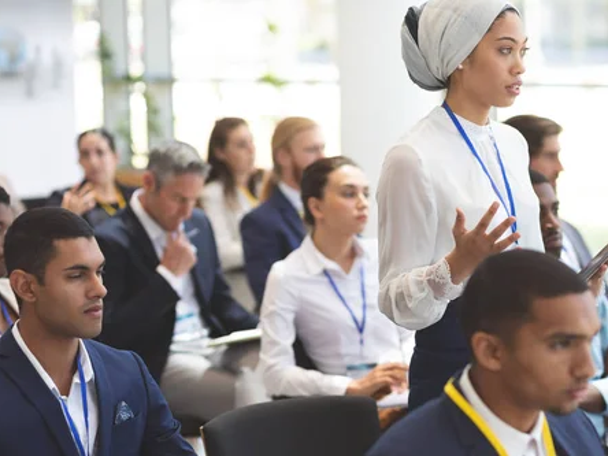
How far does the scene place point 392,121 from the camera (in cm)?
697

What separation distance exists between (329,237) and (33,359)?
1.88 m

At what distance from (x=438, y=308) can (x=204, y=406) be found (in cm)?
232

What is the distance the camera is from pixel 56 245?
279 cm

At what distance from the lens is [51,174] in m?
11.3

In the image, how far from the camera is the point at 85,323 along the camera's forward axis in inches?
107

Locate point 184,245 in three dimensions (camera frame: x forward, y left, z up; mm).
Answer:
(4749, 459, -68)

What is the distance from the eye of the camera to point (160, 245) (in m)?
5.02

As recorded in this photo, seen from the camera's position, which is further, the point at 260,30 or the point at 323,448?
the point at 260,30

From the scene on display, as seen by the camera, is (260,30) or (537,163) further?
(260,30)

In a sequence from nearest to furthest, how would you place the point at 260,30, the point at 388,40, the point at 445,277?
the point at 445,277 < the point at 388,40 < the point at 260,30

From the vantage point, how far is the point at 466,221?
8.66 ft

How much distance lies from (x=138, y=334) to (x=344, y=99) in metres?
2.98

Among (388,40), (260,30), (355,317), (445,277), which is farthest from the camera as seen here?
(260,30)

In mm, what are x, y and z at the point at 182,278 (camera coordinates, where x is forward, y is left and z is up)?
(5125, 501, -210)

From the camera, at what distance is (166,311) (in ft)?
14.9

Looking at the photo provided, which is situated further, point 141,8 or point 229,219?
point 141,8

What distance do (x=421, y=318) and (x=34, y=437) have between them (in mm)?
839

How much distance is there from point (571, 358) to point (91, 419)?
1.20m

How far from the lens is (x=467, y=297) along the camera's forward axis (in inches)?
77.7

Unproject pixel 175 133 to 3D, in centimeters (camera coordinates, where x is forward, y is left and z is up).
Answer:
(1166, 121, 89)

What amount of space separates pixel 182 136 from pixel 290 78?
1.59m

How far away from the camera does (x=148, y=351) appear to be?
184 inches
